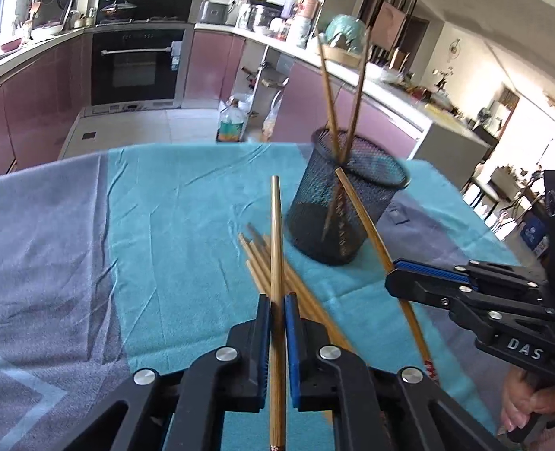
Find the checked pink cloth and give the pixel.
not in this picture
Could you work out the distance between the surface at [150, 282] and the surface at [433, 274]?
7.3 inches
For the surface at [134, 209] and the oven, which is farther from the camera?
the oven
